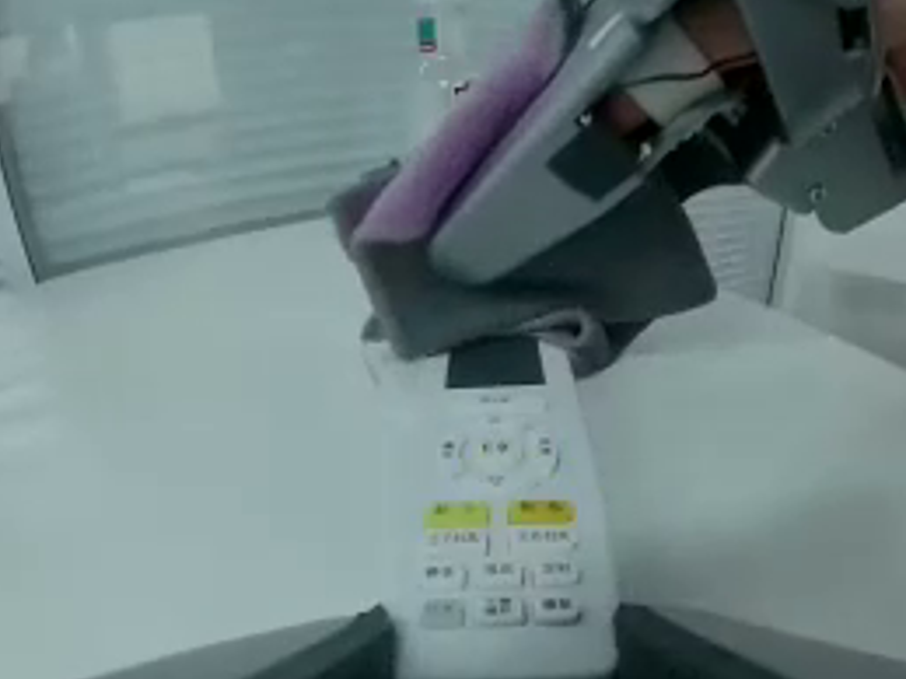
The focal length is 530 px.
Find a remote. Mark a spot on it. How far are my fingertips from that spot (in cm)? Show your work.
Where the fingertips would meet: at (531, 614), depth ≈ 11.0 cm
Remote: at (494, 516), depth ≈ 10.9 cm
Ahead = object depth - fingertip depth = 10.9 - 11.0 = -0.1 cm
Right of the fingertips ≈ -0.8 cm
Down from the fingertips ≈ -2.3 cm
Total distance = sqrt(ahead^2 + right^2 + down^2) = sqrt((-0.1)^2 + (-0.8)^2 + (-2.3)^2) = 2.4 cm
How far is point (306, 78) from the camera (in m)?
0.474
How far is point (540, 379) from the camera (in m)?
0.136
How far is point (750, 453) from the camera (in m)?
0.178
